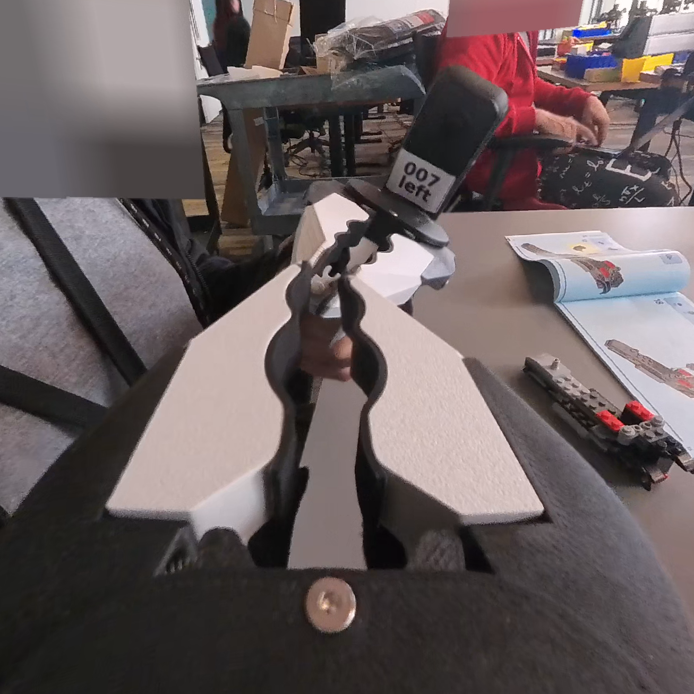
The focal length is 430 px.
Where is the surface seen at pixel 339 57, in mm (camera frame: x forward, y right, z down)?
(1636, -33, -1194)

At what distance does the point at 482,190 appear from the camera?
51.60 inches

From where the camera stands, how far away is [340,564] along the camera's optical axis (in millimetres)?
264

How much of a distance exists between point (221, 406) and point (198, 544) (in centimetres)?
2.5

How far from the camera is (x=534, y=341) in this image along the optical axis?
1.345 ft

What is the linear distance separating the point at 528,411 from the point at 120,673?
0.073m

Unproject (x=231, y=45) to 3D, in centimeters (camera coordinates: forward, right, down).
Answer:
(326.5, -95.4, -250.8)

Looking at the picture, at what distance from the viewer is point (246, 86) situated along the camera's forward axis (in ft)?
5.579

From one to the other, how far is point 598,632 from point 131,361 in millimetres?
243

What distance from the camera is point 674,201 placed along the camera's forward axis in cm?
115.0

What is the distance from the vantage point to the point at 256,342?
97 mm

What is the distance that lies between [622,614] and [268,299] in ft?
0.297

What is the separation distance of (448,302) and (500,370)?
0.115 metres

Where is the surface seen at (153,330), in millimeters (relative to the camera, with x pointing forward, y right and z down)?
(271, -126, -14)

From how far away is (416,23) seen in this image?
1.489 meters

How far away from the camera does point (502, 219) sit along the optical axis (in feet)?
2.093

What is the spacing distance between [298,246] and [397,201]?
4.70 inches

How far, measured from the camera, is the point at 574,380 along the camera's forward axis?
341mm
